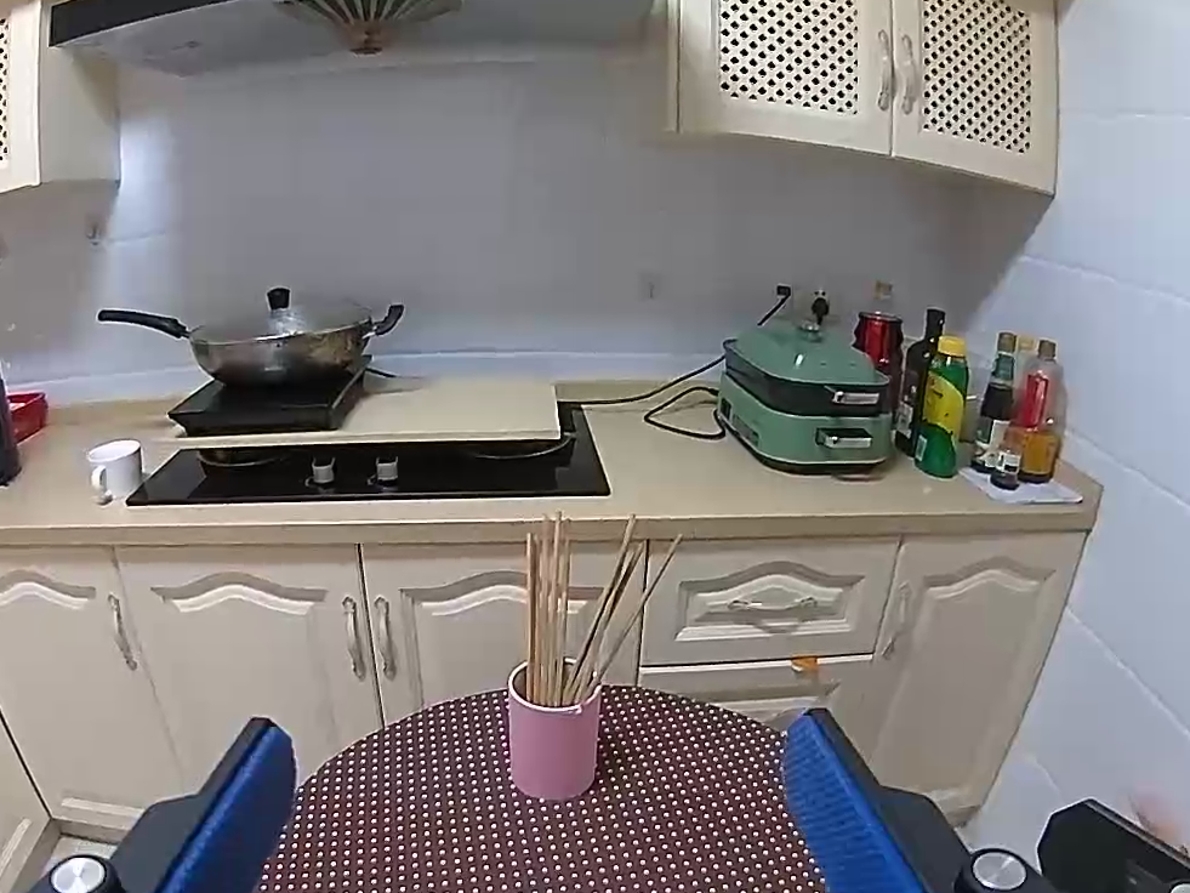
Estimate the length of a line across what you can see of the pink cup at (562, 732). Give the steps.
True size ~ 7.7 cm
Endpoints: (508, 732), (597, 732)
Size in the image = 597 - 508 = 89 px
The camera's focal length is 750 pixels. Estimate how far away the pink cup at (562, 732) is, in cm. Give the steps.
Depth = focal length * true size / size in the image = 750 * 7.7 / 89 = 64.9 cm
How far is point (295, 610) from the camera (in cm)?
107.5
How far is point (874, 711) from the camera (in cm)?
120.3
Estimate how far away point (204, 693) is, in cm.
114.1
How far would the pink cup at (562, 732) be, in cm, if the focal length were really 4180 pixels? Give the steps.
Depth = focal length * true size / size in the image = 4180 * 7.7 / 89 = 361.6 cm
